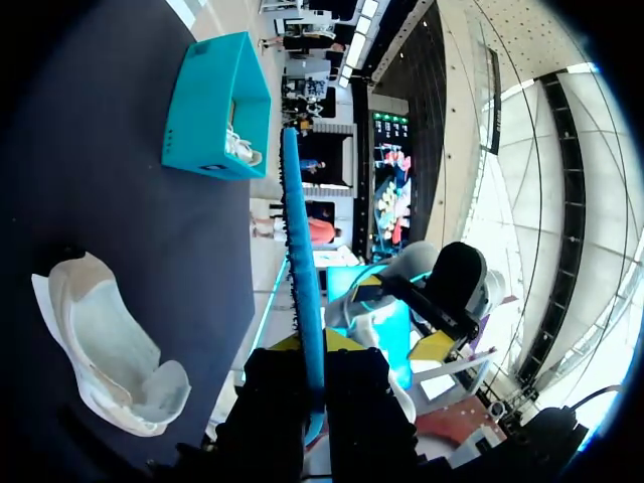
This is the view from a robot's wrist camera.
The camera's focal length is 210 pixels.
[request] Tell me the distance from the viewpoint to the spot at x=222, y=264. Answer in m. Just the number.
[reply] 0.65
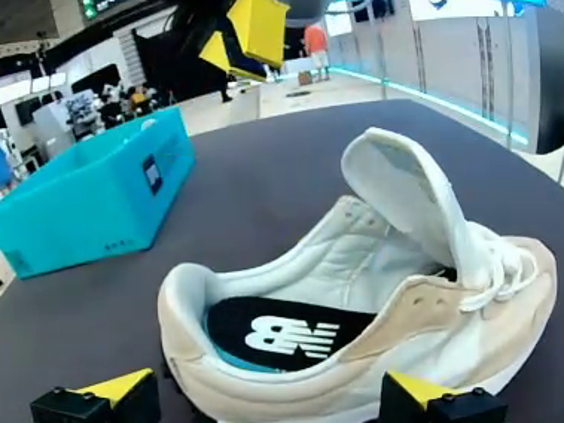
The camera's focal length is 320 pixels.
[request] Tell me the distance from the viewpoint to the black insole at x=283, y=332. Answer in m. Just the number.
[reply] 0.15
